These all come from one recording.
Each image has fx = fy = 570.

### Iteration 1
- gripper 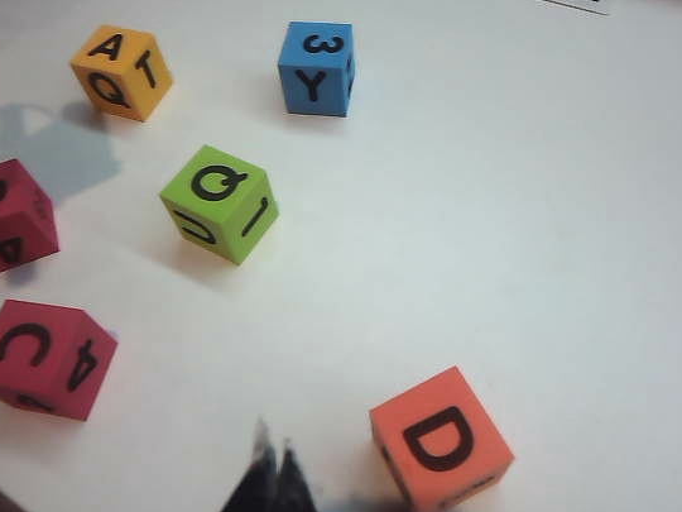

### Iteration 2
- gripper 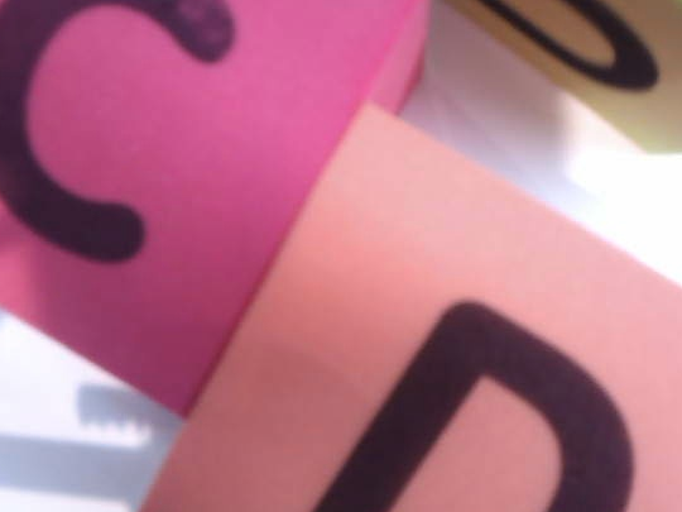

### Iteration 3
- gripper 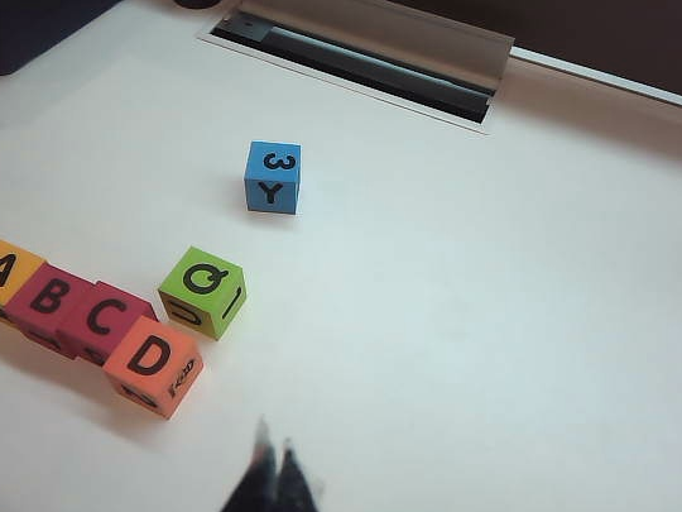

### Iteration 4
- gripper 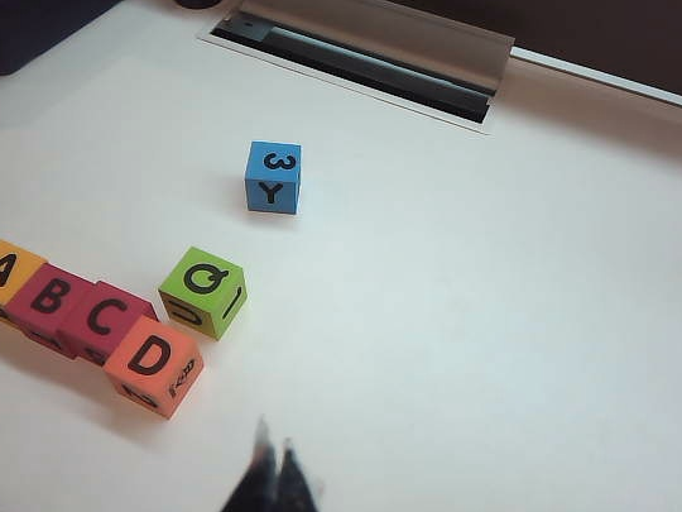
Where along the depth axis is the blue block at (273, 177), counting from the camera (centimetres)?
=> Approx. 54.8 centimetres
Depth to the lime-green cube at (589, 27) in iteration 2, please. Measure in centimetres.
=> Approx. 6.8 centimetres
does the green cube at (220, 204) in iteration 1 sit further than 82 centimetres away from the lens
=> No
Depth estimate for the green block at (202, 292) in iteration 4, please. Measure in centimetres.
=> Approx. 47.2 centimetres
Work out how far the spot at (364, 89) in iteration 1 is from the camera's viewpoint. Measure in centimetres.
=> Approx. 47.7 centimetres
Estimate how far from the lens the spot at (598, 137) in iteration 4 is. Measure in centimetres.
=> Approx. 67.6 centimetres
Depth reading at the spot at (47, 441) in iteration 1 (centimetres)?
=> Approx. 34.1 centimetres
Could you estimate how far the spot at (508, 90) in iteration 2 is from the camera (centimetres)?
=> Approx. 10.0 centimetres
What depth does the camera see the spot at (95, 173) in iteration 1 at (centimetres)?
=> Approx. 45.0 centimetres
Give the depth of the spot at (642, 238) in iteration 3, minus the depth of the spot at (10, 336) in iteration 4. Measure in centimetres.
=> 9.9 centimetres
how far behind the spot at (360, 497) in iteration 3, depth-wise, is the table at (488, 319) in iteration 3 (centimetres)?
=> Approx. 9.2 centimetres
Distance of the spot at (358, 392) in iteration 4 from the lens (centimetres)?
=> Approx. 48.5 centimetres
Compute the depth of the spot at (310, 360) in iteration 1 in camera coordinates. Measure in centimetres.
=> Approx. 35.5 centimetres
